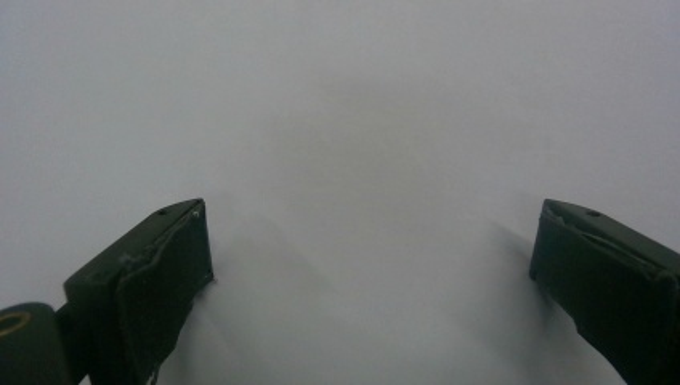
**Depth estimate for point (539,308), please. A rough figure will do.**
Around 110 mm.

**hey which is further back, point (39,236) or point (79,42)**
Point (79,42).

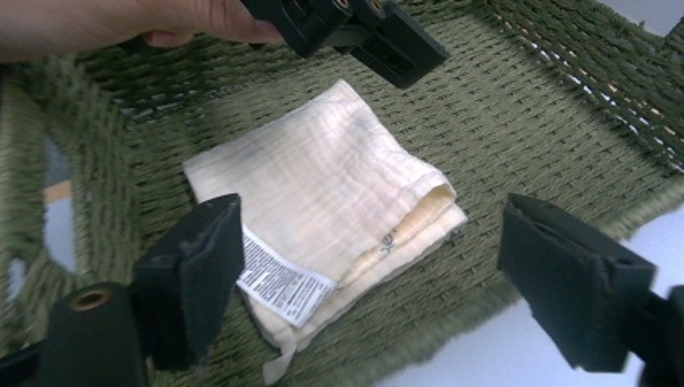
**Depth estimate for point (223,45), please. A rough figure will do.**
Around 274 mm.

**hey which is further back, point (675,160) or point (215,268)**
Point (675,160).

